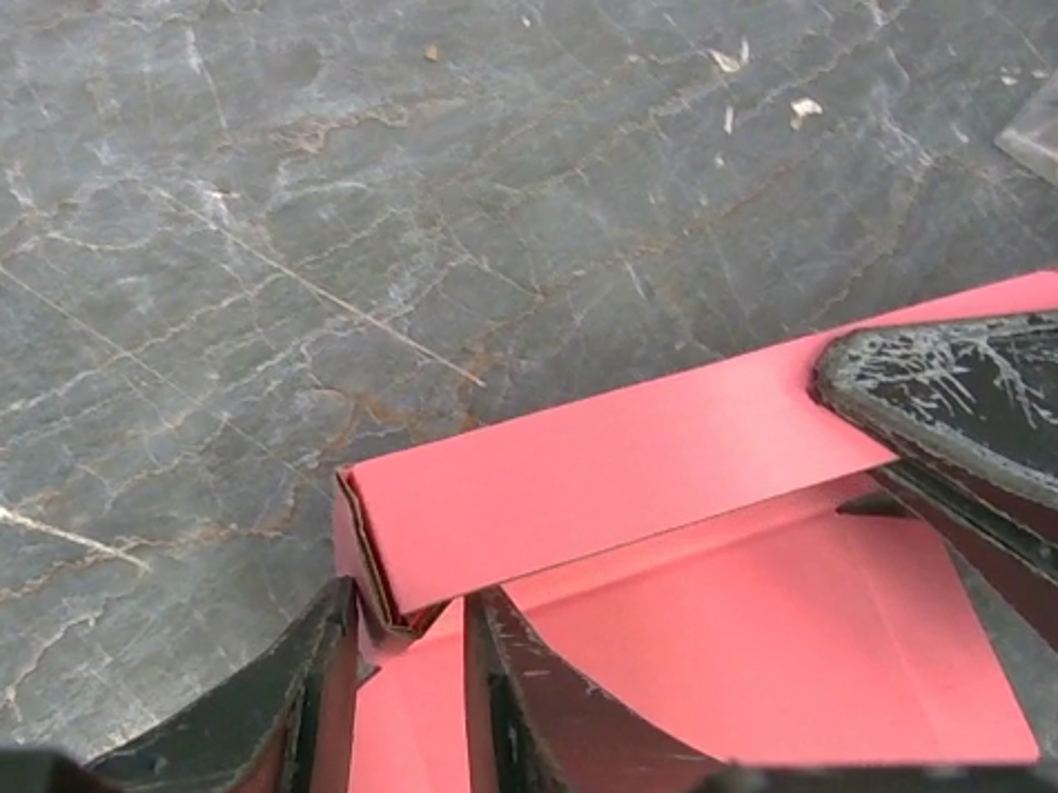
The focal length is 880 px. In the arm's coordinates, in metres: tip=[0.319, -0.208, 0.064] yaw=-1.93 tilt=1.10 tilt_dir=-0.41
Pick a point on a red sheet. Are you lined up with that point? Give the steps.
Red sheet: at (658, 522)
Spot straight below the gripper: (407, 604)
Gap right in the image ≈ 0.034 m
Gap up in the image ≈ 0.009 m
Image right, in the arm's axes = (cos(yaw), sin(yaw)) = (cos(-1.93), sin(-1.93)) = (-0.352, -0.936)
Image up, in the arm's axes = (-sin(yaw), cos(yaw)) = (0.936, -0.352)
Move = gap right × image right + gap up × image up = 0.034 × (-0.352, -0.936) + 0.009 × (0.936, -0.352) = (-0.004, -0.035) m
New position = tip + move = (0.319, -0.208) + (-0.004, -0.035) = (0.315, -0.243) m
Length of the move = √((-0.004)² + (-0.035)²) = 0.035 m
Lined up (within 0.02 m)? 0.035 ≥ 0.02, so no
